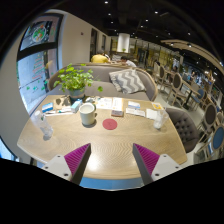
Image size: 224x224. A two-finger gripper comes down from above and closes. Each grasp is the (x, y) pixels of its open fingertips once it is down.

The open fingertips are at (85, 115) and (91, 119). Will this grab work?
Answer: No

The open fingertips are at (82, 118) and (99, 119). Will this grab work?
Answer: No

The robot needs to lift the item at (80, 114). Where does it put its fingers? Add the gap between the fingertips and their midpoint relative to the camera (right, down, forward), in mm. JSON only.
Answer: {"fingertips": [[79, 114], [95, 113]], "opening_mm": 90, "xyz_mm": [-139, 13, 475]}

